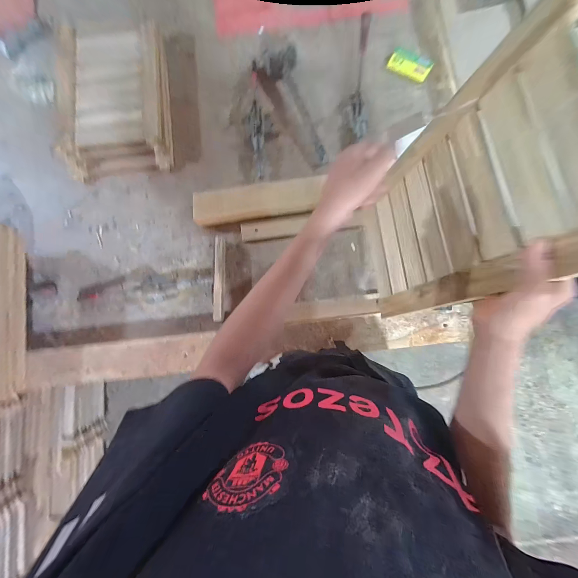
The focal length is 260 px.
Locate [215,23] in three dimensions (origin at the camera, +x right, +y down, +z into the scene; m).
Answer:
(-0.235, -0.854, 0.824)

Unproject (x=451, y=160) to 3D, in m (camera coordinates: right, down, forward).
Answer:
(0.253, -0.200, 0.398)

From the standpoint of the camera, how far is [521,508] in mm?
1398

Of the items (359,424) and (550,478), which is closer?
(359,424)

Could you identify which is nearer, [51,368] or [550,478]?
[51,368]

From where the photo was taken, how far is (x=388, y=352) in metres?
1.47

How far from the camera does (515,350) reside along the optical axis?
30.7 cm

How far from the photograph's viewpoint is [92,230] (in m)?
0.77

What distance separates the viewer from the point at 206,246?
2.465 feet

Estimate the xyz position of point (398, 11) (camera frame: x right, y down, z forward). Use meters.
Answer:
(0.349, -0.885, 0.817)

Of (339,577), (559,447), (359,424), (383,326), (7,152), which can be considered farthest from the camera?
(559,447)

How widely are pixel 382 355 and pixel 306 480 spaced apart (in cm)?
143.0

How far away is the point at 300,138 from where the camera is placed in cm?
77.7

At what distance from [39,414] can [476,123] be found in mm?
1573

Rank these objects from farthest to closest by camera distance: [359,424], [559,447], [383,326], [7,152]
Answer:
[559,447] > [7,152] > [383,326] > [359,424]

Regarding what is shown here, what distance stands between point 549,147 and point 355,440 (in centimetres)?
36.8

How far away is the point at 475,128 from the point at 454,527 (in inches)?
17.72

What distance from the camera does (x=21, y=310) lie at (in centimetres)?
68.7

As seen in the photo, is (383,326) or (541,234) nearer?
(541,234)

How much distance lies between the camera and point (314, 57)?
75.2 centimetres

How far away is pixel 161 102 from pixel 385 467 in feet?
3.31

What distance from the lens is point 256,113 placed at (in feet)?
2.44
